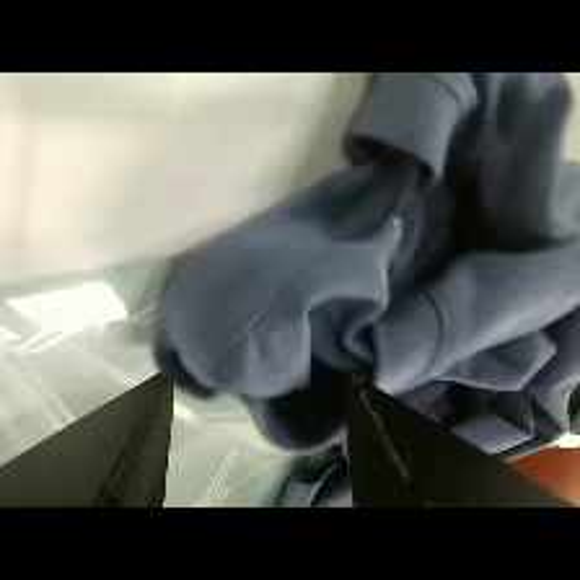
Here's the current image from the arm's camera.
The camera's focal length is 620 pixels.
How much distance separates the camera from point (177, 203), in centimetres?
~17.9 cm
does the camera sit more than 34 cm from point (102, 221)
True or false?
false
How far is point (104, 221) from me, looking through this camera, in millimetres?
~164 mm
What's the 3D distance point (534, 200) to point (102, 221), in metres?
~0.175 m
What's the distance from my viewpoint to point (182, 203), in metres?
~0.181 m
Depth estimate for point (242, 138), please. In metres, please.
~0.185 m
